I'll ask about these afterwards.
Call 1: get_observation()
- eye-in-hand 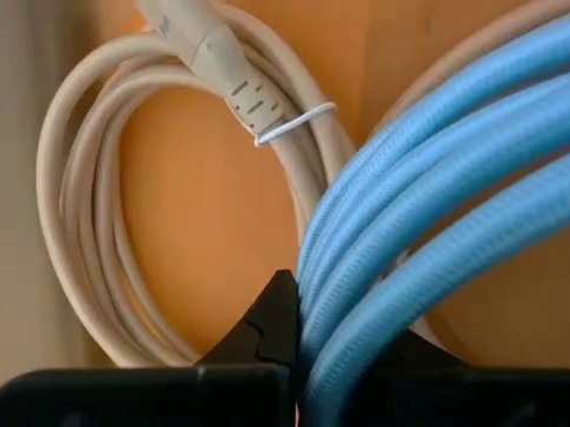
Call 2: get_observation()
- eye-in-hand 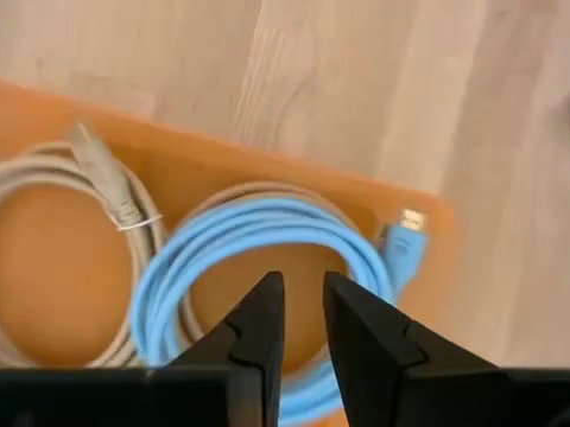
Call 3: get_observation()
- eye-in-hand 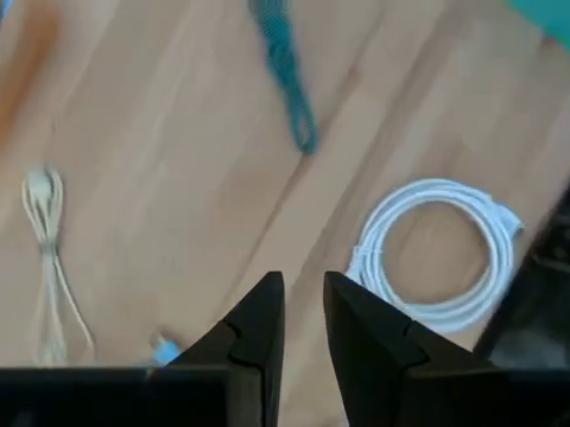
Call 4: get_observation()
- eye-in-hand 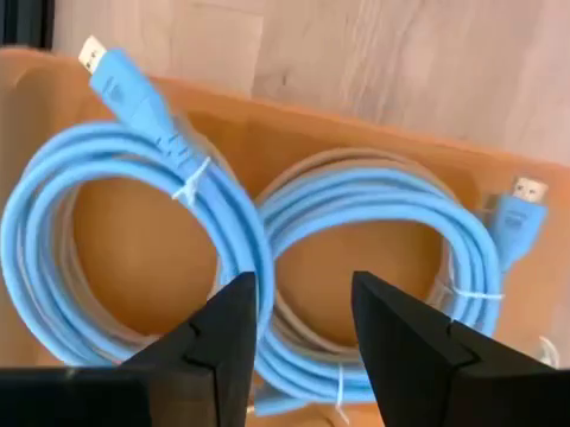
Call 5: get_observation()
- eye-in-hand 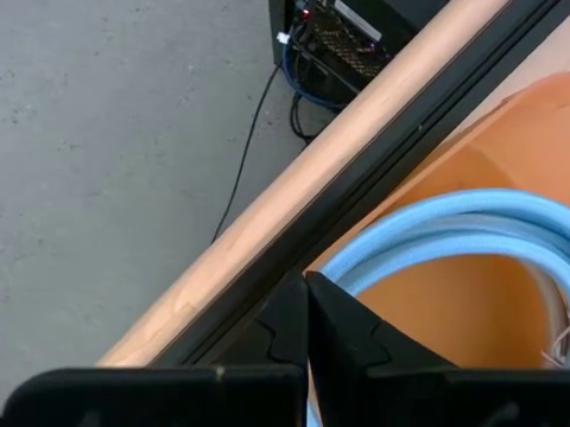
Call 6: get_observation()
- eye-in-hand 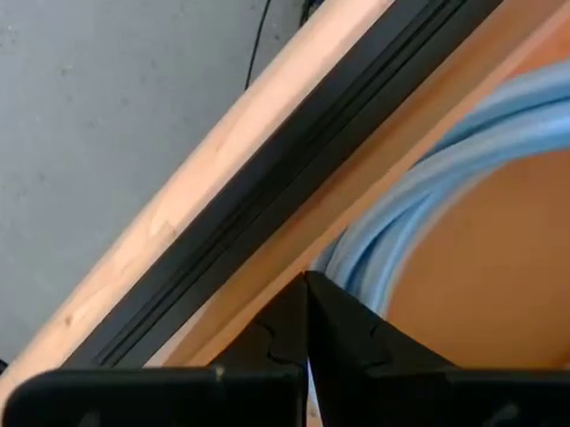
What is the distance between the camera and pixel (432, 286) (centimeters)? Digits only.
13.3

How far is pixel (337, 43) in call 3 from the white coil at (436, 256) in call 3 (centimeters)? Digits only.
20.6

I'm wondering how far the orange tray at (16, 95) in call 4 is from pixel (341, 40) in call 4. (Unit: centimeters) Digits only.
17.4

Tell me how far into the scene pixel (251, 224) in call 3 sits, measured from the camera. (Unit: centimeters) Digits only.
32.8

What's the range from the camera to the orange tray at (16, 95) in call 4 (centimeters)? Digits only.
19.6

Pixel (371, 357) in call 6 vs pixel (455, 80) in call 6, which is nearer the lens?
pixel (371, 357) in call 6

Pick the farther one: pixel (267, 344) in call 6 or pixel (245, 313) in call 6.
pixel (245, 313) in call 6

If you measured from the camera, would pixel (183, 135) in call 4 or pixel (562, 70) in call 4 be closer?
pixel (183, 135) in call 4

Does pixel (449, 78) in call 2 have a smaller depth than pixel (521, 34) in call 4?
No

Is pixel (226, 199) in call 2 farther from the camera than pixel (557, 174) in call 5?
Yes

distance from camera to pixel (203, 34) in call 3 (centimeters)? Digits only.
30.8

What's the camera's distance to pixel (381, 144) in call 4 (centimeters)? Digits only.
21.3

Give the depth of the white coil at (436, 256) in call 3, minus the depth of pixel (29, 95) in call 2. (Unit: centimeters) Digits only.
15.1

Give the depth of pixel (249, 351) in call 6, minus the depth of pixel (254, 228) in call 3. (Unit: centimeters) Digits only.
-26.6

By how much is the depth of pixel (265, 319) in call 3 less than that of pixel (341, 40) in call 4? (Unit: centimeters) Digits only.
12.8

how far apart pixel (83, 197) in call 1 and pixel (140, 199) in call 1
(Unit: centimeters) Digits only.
2.3

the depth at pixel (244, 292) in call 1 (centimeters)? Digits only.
14.0

